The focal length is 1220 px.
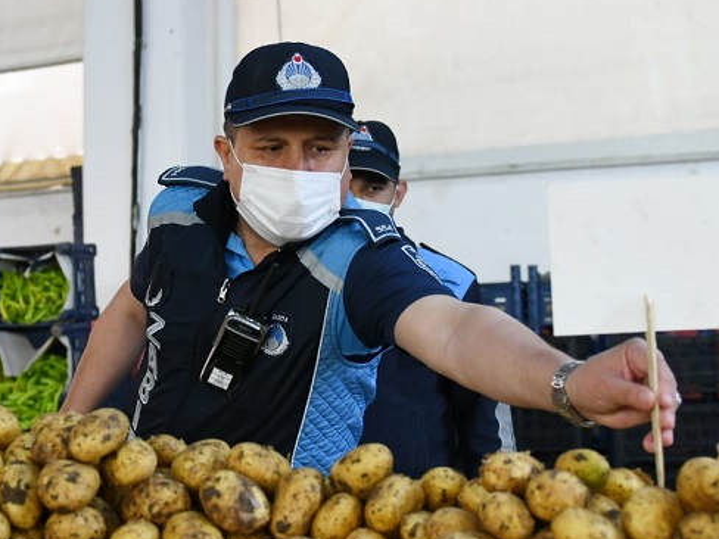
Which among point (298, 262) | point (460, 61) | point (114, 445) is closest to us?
point (114, 445)

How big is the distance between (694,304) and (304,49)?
0.95 meters

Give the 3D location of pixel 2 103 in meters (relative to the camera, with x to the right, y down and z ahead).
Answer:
(-2.91, -1.35, 9.65)

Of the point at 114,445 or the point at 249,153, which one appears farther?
the point at 249,153

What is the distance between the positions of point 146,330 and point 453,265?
854 millimetres

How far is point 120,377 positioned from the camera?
2951 mm

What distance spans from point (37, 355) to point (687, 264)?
18.7 ft

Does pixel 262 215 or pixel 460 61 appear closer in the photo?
pixel 262 215

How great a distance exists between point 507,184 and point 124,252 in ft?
8.16

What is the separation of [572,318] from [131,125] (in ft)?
19.8

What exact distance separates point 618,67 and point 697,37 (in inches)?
19.0

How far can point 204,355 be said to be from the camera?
2505 mm

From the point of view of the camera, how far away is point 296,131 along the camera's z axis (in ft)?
8.12

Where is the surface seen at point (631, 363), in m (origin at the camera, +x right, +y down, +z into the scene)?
(0.39, 0.13, 1.82)

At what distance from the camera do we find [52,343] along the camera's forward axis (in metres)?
7.25

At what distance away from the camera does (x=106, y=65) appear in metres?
7.72

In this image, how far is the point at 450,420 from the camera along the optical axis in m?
2.90

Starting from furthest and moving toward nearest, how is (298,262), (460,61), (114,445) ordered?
(460,61)
(298,262)
(114,445)

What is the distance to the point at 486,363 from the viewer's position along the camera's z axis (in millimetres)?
2033

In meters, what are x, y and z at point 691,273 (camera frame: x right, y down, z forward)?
(0.49, 0.00, 1.89)

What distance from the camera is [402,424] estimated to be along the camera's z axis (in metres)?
2.65

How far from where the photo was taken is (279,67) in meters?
2.40
